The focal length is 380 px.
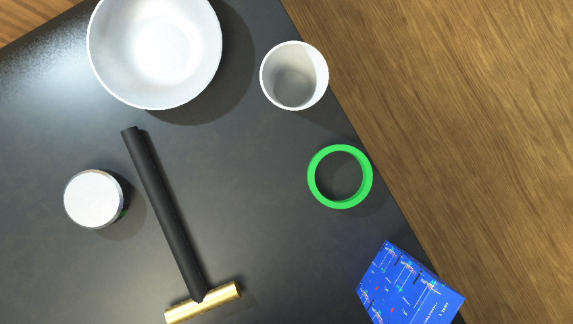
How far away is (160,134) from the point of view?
57.2 cm

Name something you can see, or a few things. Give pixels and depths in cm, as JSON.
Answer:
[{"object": "box", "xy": [406, 291], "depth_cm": 44.0}, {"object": "can", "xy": [96, 198], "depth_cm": 53.8}, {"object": "bowl", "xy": [154, 50], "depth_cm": 56.5}]

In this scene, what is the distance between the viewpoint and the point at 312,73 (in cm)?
53.1

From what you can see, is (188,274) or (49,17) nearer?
(188,274)

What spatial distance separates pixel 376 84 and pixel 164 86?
0.812 metres

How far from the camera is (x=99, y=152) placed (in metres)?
0.571

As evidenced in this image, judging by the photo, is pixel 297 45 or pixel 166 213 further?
pixel 166 213

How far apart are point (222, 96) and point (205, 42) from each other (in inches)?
3.14

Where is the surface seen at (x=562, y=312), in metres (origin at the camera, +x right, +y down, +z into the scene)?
(0.897, 0.491, 1.244)

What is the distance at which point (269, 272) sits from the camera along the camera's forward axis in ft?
1.904

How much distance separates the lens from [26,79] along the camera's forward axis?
0.566 m

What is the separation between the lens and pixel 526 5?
3.997 ft

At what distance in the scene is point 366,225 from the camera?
582 mm

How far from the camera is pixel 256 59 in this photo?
22.53 inches

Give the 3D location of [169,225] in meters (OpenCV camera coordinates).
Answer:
(-0.169, 0.092, 0.550)

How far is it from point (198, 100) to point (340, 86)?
72.4 cm

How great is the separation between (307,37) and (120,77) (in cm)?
77.2

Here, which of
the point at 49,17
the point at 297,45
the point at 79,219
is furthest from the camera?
the point at 49,17
